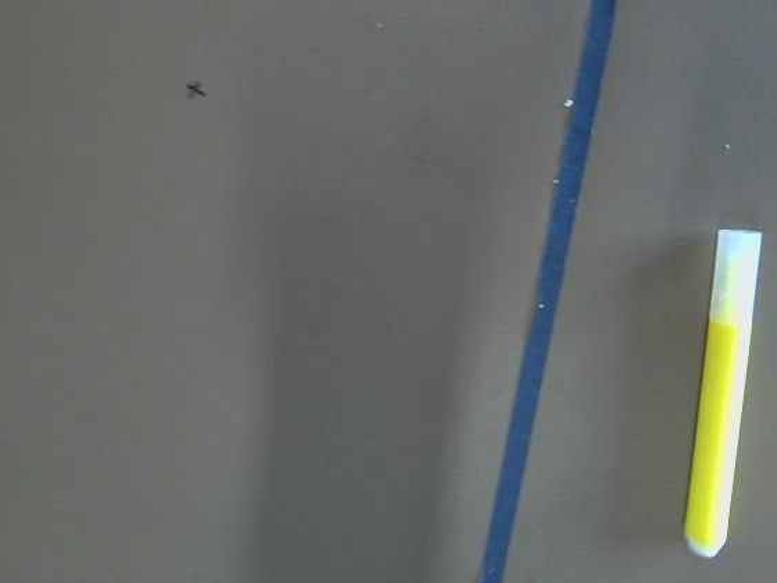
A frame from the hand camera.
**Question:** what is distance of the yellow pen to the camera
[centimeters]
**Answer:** 25.6

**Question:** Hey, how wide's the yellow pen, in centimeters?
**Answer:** 1.7

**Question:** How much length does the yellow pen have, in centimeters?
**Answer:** 13.3

